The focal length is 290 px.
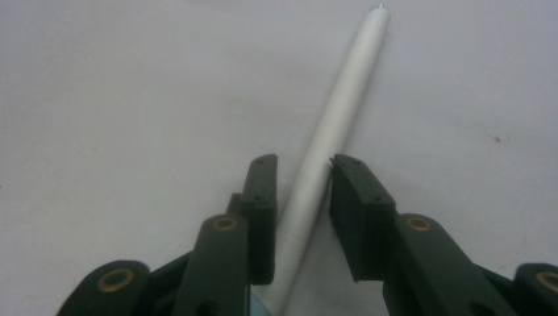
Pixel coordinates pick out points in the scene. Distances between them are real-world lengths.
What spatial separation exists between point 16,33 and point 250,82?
0.12 meters

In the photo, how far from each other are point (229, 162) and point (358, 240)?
0.210 ft

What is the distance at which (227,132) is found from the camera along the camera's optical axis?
123 millimetres

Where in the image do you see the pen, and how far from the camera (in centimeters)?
(338, 124), 11.8 centimeters

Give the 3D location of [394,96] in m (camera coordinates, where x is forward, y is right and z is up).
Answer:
(0.130, 0.052, 0.028)

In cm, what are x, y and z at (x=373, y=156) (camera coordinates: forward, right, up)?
(11.8, 3.9, 0.1)

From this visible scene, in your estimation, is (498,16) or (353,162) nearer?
(353,162)

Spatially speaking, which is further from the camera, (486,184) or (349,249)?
(486,184)

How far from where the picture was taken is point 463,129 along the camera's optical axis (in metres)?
0.12

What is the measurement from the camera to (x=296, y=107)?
0.13 metres

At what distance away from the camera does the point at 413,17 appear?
0.15 meters

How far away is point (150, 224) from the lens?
107 mm

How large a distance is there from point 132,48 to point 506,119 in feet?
0.58

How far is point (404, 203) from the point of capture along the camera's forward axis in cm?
11.0

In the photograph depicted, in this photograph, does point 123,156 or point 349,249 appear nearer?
point 349,249

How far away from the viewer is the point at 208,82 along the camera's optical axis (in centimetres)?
13.3

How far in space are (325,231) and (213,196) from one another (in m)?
0.04

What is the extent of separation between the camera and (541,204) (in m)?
0.11
